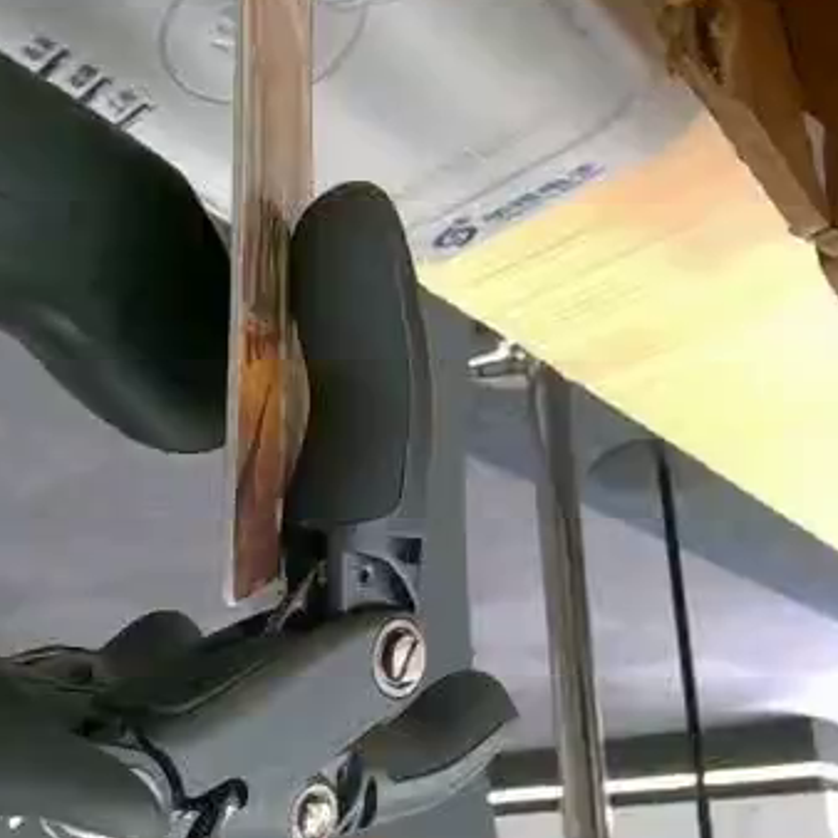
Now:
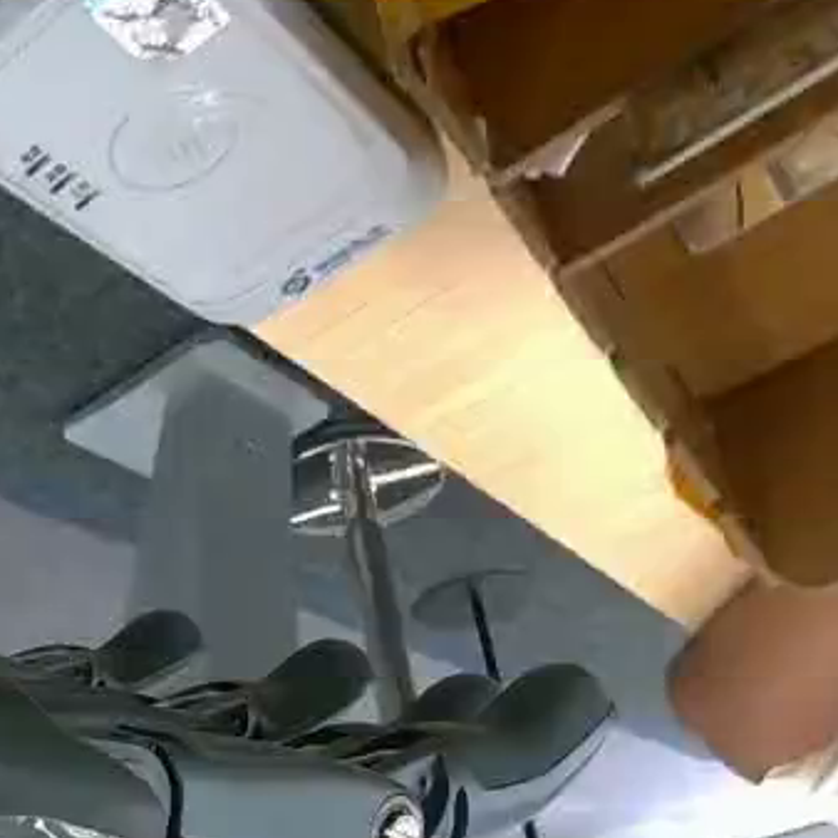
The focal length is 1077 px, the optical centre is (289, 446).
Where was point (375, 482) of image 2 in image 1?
hidden
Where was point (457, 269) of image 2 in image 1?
[700, 194]
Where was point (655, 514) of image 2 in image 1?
out of view
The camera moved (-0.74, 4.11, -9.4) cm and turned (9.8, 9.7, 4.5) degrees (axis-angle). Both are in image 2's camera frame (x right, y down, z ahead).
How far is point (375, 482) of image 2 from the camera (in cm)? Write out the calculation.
In image 1: hidden, so can't triangulate
Estimated depth ≈ 193.1 cm
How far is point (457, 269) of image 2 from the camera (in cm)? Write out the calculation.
In image 1: (700, 194)
Lens distortion: small
With the camera's turn undone = (700, 194) rotated by (-9.8, -9.7, -4.5) degrees = (482, 368)
Disparity in y = 368 - 269 = 99 px
Pixels from centre = 368 - 446 = -78 px
Depth = (focal length · move down - pixels from centre · move ahead) / disparity = (1077 · 4.11 - (-78) · (-9.4)) / 99 = (4426.47 - 733.2) / 99 = 3693.27 / 99 = 37.3 cm
